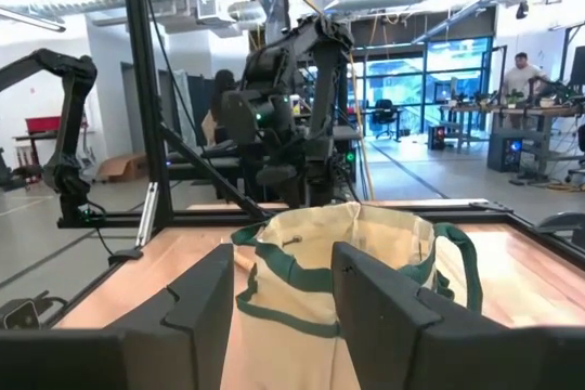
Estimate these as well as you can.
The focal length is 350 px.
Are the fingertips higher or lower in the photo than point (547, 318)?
In the photo, the fingertips appear higher than point (547, 318).
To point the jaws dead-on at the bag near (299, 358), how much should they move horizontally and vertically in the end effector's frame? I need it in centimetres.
Move 2.5 centimetres right and 15.1 centimetres down.
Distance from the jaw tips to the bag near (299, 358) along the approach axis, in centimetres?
10.8 centimetres more.
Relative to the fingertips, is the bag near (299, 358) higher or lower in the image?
The bag near (299, 358) is lower in the image.
